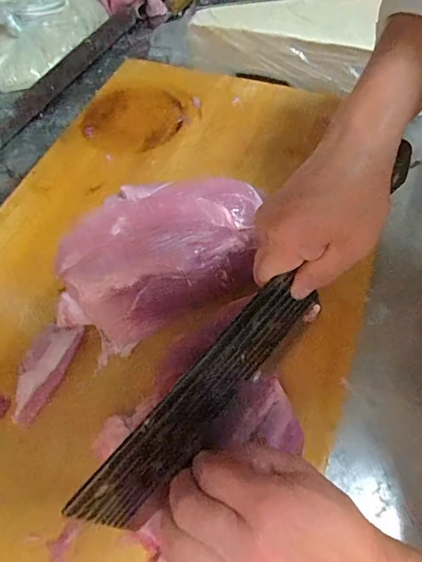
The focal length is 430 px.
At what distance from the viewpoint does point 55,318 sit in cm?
37.0

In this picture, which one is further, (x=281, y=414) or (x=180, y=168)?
(x=180, y=168)

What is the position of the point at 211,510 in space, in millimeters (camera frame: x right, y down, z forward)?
(2, 123, 244)

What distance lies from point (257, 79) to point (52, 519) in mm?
489

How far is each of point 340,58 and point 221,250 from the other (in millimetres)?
302

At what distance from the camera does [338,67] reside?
48.0 cm

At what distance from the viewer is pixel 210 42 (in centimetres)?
51.9

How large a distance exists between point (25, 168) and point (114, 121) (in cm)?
11.7

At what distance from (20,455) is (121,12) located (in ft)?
1.950

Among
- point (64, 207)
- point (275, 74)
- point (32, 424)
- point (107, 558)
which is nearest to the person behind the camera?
point (107, 558)

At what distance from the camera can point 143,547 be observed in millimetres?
292

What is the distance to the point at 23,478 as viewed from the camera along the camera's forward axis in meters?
0.323

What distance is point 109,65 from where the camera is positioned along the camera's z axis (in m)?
0.596

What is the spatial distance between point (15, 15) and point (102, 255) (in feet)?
1.420

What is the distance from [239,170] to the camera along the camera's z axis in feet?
1.500

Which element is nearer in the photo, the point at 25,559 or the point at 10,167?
the point at 25,559

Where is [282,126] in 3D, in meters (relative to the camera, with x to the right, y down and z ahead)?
(0.085, -0.179, 0.481)

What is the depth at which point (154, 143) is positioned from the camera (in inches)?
18.98

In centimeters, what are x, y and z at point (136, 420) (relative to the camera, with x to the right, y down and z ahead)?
(-5.1, 9.7, 31.9)

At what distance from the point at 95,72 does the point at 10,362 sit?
0.416 m

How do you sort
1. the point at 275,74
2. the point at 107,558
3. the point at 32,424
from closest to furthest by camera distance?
the point at 107,558
the point at 32,424
the point at 275,74

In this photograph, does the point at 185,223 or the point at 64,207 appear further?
the point at 64,207

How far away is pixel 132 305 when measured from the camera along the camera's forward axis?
13.80 inches
